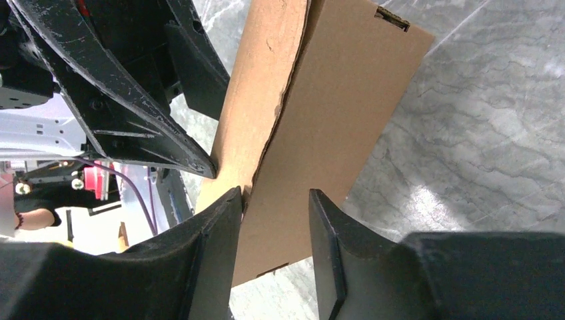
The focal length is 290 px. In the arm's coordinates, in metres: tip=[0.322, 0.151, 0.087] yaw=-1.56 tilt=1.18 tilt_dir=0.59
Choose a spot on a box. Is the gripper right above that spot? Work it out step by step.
Box: at (330, 53)
Going straight down, the gripper lands at: (276, 194)
Gap right in the picture: about 0.038 m
Gap up in the picture: about 0.063 m
Picture right, in the arm's axes = (cos(yaw), sin(yaw)) = (cos(-1.56), sin(-1.56)) = (0.011, -1.000)
Picture up, in the arm's axes = (-sin(yaw), cos(yaw)) = (1.000, 0.011)
Move = gap right * picture right + gap up * picture up = 0.038 * (0.011, -1.000) + 0.063 * (1.000, 0.011) = (0.063, -0.037) m
Target = tip + move = (0.322, 0.151) + (0.063, -0.037) = (0.385, 0.114) m
Distance to move = sqrt(0.063^2 + (-0.037)^2) = 0.073 m
Lined up (within 0.02 m)? 0.073 >= 0.02, so no
